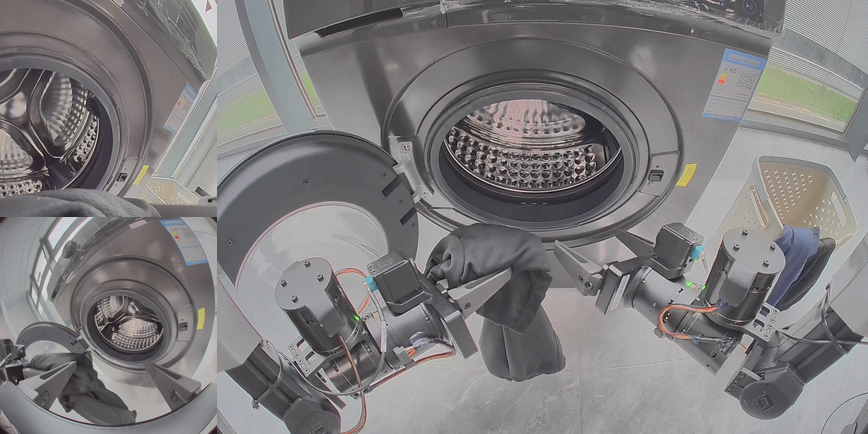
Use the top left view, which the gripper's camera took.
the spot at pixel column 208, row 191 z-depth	73.6 inches.
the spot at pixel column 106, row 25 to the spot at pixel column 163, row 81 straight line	5.8 inches.
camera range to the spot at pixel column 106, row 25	9.3 inches.
